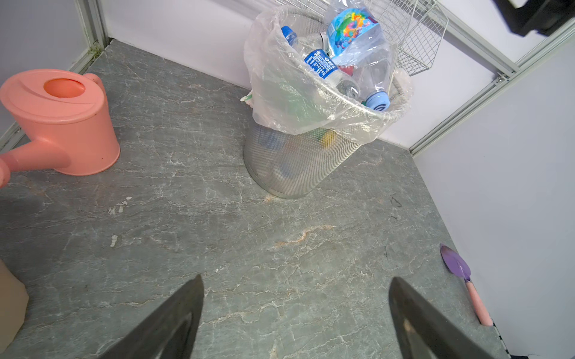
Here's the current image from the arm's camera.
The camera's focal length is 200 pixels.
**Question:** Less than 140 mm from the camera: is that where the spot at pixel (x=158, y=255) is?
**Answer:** no

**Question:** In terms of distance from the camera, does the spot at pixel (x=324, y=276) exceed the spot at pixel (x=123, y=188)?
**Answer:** yes

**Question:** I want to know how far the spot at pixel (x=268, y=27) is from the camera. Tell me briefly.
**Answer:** Looks like 282 mm.

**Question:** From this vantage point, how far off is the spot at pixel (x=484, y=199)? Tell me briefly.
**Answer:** 679 mm.

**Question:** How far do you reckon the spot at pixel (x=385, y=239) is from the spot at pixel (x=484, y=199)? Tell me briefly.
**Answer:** Around 417 mm.

